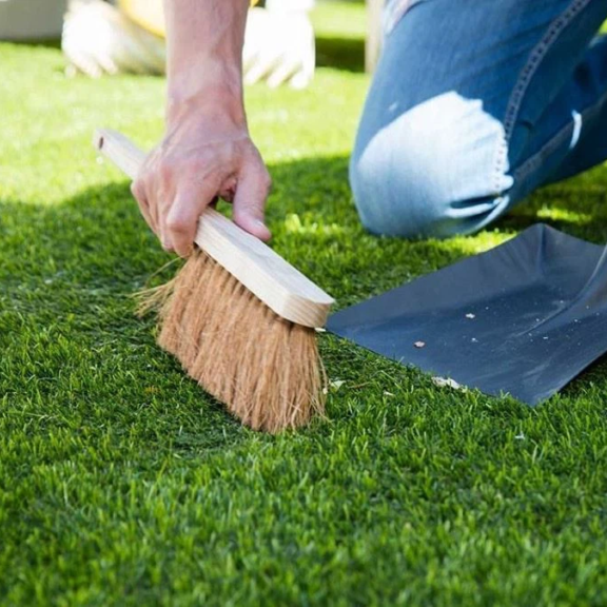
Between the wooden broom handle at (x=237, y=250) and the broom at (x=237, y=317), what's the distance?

around 6 cm

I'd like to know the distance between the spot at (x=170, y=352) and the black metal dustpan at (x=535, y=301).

around 32 cm

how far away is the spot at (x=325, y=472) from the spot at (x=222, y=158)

around 30 cm

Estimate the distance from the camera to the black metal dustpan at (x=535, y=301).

around 137 cm

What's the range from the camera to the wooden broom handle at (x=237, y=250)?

around 122 cm

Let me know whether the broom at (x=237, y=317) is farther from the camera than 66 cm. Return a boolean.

true

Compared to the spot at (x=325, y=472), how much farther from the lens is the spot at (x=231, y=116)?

around 19 cm

